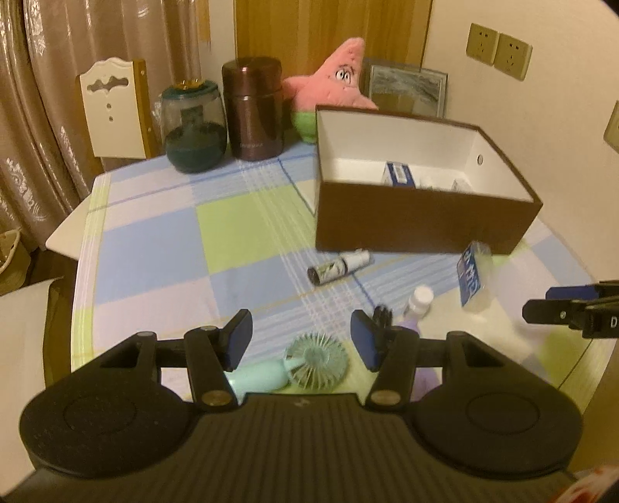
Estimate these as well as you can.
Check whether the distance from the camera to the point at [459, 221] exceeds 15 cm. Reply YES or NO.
YES.
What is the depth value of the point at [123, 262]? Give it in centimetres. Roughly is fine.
Approximately 36 cm.
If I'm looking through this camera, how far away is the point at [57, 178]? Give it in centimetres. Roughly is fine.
Approximately 105 cm.
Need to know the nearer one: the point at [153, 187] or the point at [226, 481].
The point at [226, 481].
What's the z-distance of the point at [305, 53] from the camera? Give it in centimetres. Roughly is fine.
Approximately 51 cm.
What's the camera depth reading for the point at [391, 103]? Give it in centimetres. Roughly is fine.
Approximately 62 cm.
